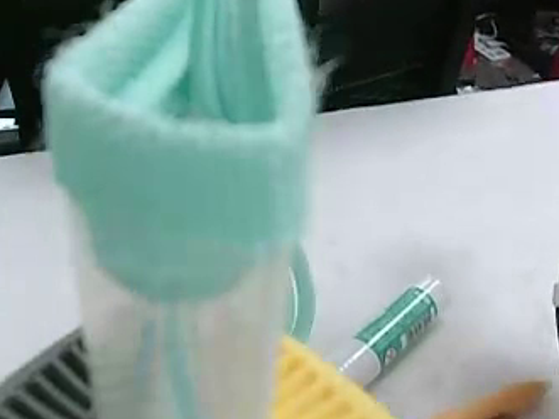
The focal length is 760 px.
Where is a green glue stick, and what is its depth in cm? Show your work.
Position in the image: (380, 343)
Edges: (379, 316), (410, 347)
Apparent size = sqrt((410 - 379)**2 + (347 - 316)**2) = 44 px
Actual size ~ 2.0 cm
Depth = focal length * actual size / apparent size = 760 * 2.0 / 44 = 34.5 cm
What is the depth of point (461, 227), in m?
0.44
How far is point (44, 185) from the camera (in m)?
0.49
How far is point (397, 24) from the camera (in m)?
0.70
